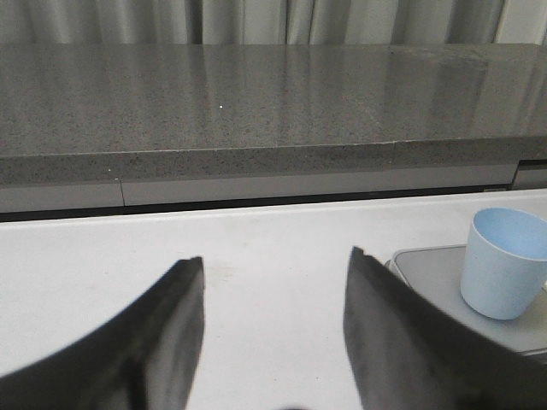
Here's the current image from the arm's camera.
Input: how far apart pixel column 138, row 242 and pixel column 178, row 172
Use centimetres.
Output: About 10.2 cm.
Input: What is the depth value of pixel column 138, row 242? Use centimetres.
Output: The camera is 52.9 cm from pixel column 138, row 242.
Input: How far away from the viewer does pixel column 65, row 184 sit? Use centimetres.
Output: Roughly 55.1 cm.
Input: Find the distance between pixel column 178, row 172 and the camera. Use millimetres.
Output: 556 mm or so.
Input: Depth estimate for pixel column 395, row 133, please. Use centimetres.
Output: It's roughly 60.4 cm from the lens.
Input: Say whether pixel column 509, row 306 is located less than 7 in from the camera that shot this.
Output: No.
